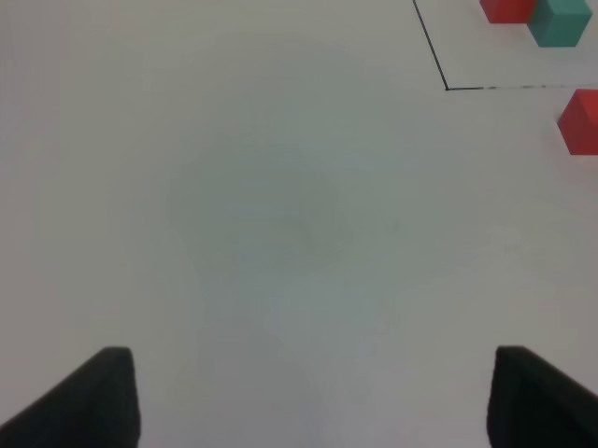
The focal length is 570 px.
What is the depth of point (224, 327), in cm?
35.2
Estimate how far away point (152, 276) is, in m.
0.371
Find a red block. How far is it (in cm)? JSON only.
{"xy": [577, 121], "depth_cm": 44.0}
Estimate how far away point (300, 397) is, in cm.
32.8
